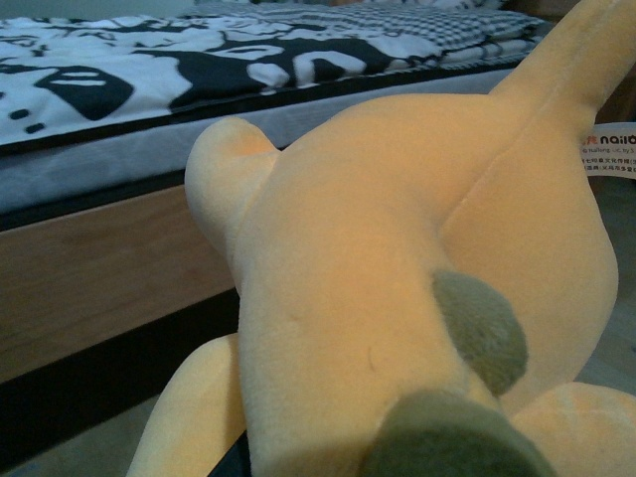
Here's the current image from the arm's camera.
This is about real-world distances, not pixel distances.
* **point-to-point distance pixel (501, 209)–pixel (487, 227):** 0.3 in
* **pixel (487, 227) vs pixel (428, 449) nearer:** pixel (428, 449)
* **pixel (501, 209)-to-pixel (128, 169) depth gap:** 11.9 in
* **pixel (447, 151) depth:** 4.4 in
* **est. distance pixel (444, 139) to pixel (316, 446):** 3.5 in
